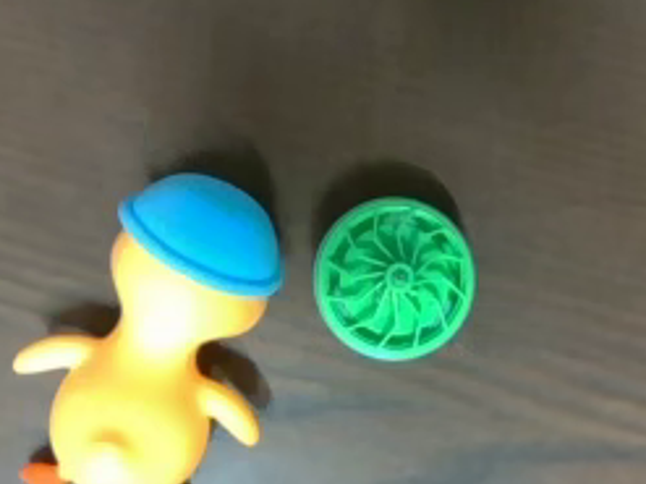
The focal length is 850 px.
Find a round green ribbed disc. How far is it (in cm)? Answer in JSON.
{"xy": [396, 260], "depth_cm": 26.9}
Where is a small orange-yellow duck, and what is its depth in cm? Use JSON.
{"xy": [139, 406], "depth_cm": 25.4}
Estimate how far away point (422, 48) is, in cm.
29.4
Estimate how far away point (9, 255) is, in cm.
29.1
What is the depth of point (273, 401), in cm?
29.6
